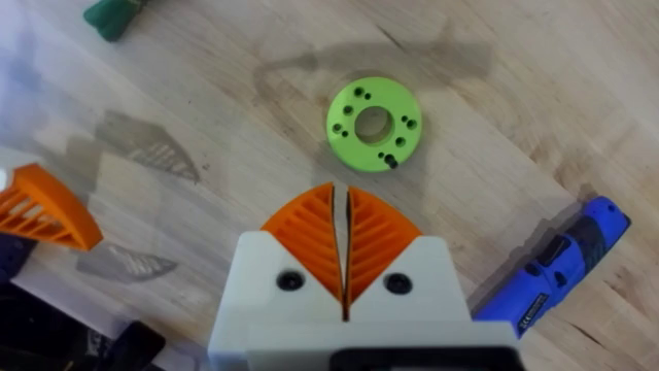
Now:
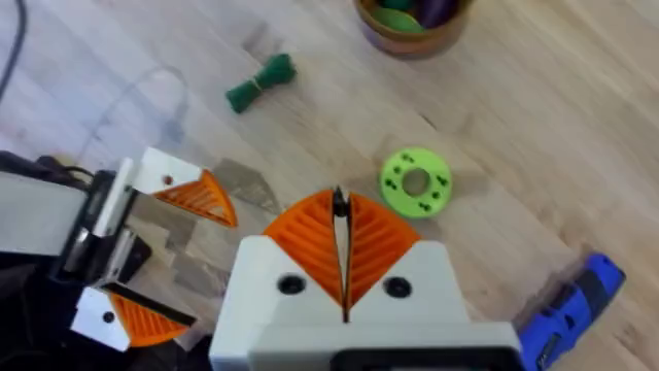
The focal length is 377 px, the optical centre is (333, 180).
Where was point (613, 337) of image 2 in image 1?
[603, 282]
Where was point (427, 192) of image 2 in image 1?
[389, 138]
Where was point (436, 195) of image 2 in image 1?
[400, 141]
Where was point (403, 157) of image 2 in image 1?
[355, 92]
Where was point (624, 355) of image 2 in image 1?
[613, 299]
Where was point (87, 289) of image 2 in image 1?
out of view
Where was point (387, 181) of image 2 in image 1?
[336, 127]
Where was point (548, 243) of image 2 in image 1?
[540, 187]
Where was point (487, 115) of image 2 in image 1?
[470, 22]
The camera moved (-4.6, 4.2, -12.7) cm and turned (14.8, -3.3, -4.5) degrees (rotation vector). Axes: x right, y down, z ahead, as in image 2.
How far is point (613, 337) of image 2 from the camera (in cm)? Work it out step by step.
Match in image 1: (603, 282)
Lens distortion: small
With the camera's turn undone = (603, 282) rotated by (-14.8, 3.3, 4.5) degrees = (660, 432)
Shift in y = 432 − 337 = 95 px
Pixels from centre = 432 − 180 = 252 px
Depth = (focal length × move down − pixels from centre × move ahead) ÷ shift = (377 × 4.2 − 252 × (-12.7)) ÷ 95 = (1583.4 − (-3200.4)) ÷ 95 = 4783.8 ÷ 95 = 50.4 cm
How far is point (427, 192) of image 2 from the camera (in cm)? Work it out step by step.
Match in image 1: (389, 138)
Lens distortion: small
With the camera's turn undone = (389, 138) rotated by (-14.8, 3.3, 4.5) degrees = (411, 241)
Shift in y = 241 − 192 = 49 px
Pixels from centre = 241 − 180 = 61 px
Depth = (focal length × move down − pixels from centre × move ahead) ÷ shift = (377 × 4.2 − 61 × (-12.7)) ÷ 49 = (1583.4 − (-774.7)) ÷ 49 = 2358.1 ÷ 49 = 48.1 cm
